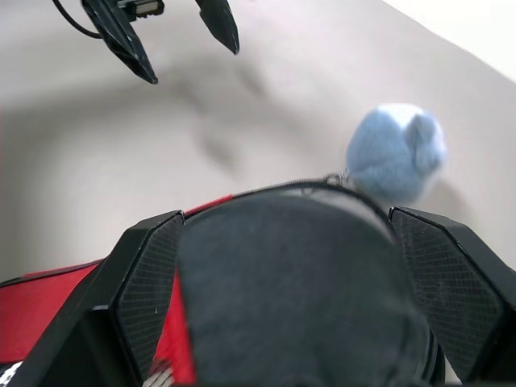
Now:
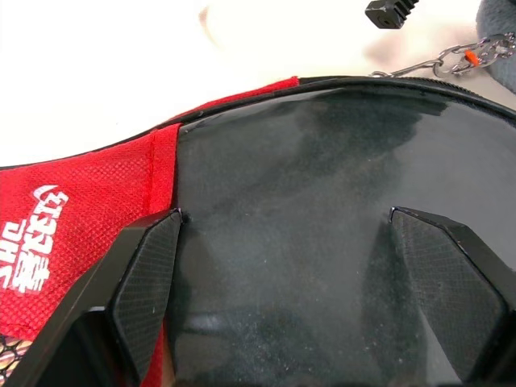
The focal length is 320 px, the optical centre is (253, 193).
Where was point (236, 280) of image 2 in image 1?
[219, 325]
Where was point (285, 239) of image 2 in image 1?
[246, 303]
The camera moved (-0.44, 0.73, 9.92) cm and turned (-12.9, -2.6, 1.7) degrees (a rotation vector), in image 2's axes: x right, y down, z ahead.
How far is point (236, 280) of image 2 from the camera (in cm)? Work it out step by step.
In image 1: (219, 325)
Lens distortion: small
Corrected for the turn = (219, 325) rotated by (12.9, 2.6, -1.7) degrees = (238, 247)
Parallax in y = 247 - 280 = -33 px
Pixels from centre = 247 - 193 = 54 px
Depth = (focal length × move down - pixels from centre × move ahead) / parallax = (320 × 0.73 - 54 × 9.92) / (-33) = (233.6 - 535.68) / (-33) = -302.08 / (-33) = 9.2 cm
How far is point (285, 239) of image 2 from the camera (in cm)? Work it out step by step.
In image 1: (246, 303)
Lens distortion: small
Corrected for the turn = (246, 303) rotated by (12.9, 2.6, -1.7) degrees = (263, 227)
Parallax in x = 263 - 285 = -22 px
Pixels from centre = 263 - 253 = 10 px
Depth = (focal length × move right - pixels from centre × move ahead) / parallax = (320 × (-0.44) - 10 × 9.92) / (-22) = (-140.8 - 99.2) / (-22) = -240 / (-22) = 10.9 cm
